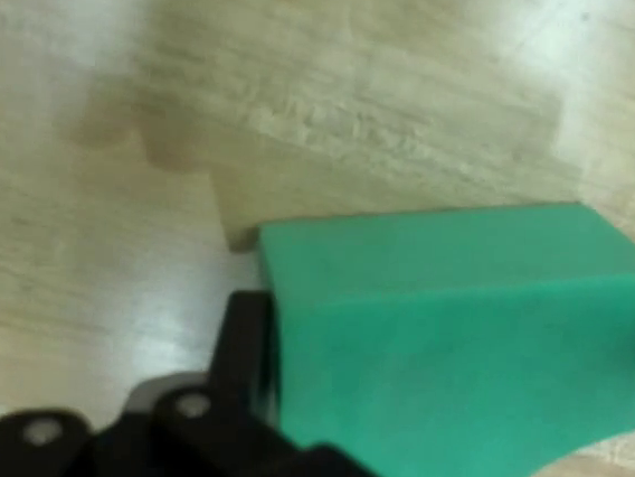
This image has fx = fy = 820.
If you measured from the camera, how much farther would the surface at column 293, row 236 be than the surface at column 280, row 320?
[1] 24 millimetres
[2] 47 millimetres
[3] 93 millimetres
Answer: [1]
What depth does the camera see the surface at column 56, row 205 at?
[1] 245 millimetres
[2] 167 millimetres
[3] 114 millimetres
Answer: [2]
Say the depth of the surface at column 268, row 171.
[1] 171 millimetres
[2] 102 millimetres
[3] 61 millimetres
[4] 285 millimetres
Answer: [1]
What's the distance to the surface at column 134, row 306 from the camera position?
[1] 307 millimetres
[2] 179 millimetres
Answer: [2]
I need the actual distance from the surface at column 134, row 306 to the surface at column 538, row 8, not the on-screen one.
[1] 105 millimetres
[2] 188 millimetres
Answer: [1]
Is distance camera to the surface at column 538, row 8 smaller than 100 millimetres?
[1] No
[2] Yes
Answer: [1]
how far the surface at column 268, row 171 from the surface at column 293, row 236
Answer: 15 millimetres
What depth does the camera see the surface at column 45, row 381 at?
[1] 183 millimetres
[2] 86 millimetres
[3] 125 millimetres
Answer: [1]
